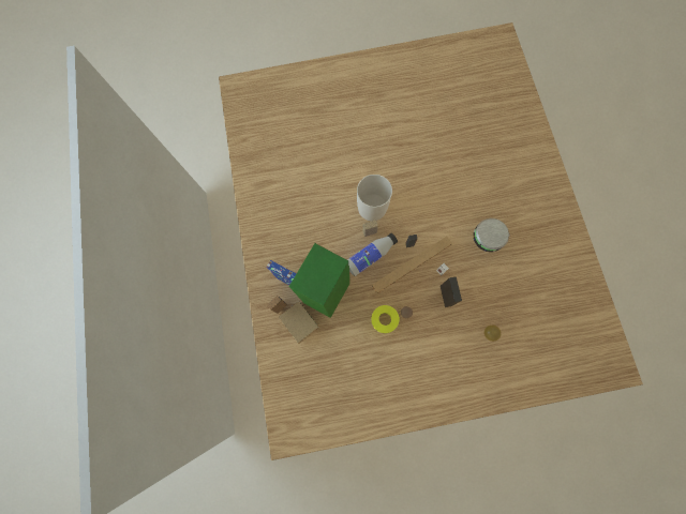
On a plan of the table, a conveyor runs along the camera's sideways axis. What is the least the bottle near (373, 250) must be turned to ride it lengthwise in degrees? around 36 degrees
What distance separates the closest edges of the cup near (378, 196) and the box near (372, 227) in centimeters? around 1.4 centimetres
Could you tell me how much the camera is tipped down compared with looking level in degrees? around 76 degrees
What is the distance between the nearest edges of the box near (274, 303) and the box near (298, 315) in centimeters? around 1.2 centimetres
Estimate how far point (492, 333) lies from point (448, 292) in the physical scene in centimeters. around 14.5 centimetres
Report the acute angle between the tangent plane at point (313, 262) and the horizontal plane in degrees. around 0 degrees
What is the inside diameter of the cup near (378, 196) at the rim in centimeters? around 8.3 centimetres
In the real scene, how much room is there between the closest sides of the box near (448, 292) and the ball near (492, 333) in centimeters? around 9.4 centimetres
